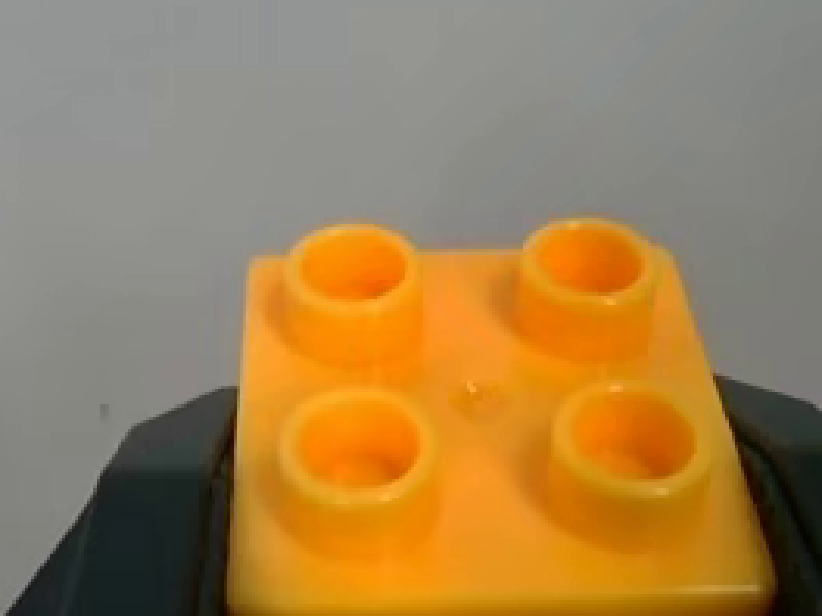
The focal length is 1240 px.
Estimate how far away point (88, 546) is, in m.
0.071
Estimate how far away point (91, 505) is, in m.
0.075
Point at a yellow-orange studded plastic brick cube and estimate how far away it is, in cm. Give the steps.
Pixel: (505, 564)
Opposite edges: (231, 560), (763, 553)
Size in pixels = sqrt((763 - 231)^2 + (560 - 553)^2) = 532 px
Real size ≈ 3.1 cm
Distance from the camera = focal length * real size / size in pixels = 1240 * 3.1 / 532 = 7.2 cm
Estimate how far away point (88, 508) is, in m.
0.076
